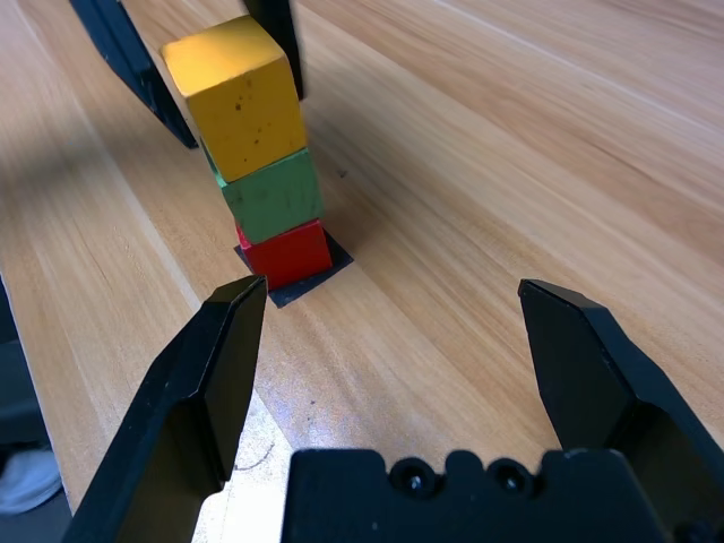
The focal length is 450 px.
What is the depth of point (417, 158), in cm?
28.8
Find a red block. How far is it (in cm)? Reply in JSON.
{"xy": [295, 255], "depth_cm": 22.8}
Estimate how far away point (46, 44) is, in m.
0.434
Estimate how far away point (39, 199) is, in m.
0.309
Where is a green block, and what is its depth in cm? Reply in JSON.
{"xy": [277, 198], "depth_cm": 19.8}
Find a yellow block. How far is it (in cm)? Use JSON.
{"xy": [230, 70], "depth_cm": 15.6}
